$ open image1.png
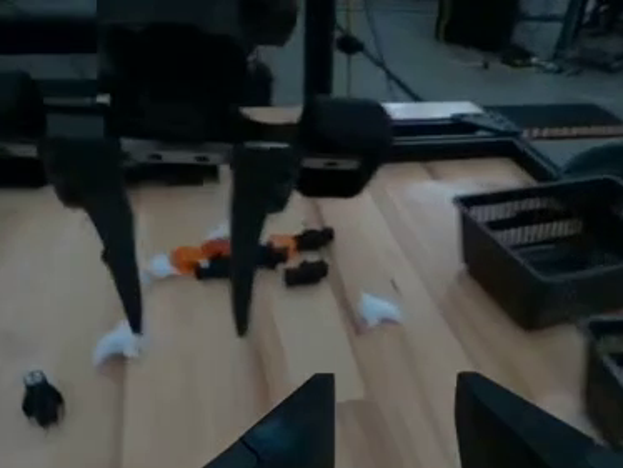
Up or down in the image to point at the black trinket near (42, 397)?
down
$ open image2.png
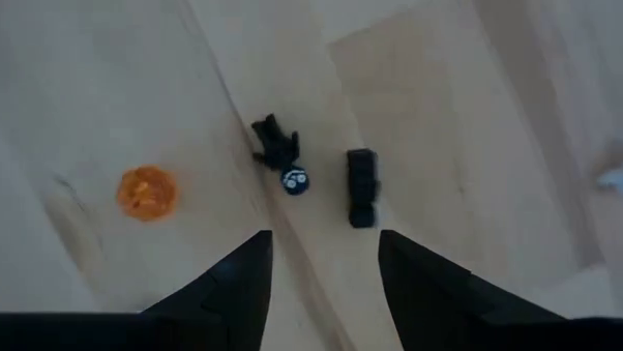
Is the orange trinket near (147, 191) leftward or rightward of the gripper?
left
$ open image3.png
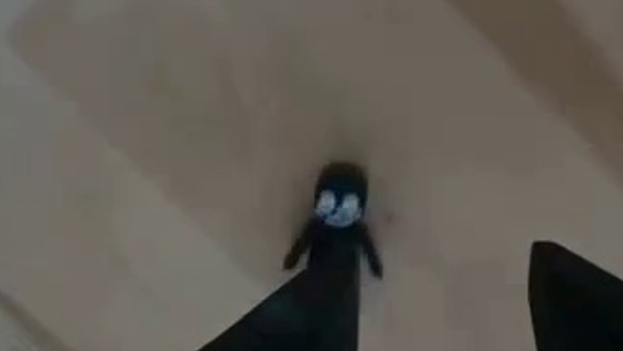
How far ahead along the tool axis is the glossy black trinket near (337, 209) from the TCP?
22 mm
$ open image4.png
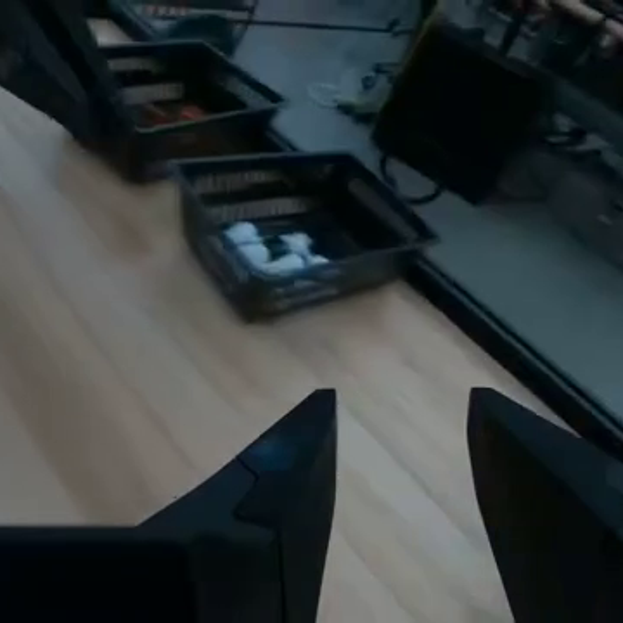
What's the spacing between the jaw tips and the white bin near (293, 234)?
324 mm
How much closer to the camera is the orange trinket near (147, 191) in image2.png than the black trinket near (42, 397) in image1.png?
146 mm
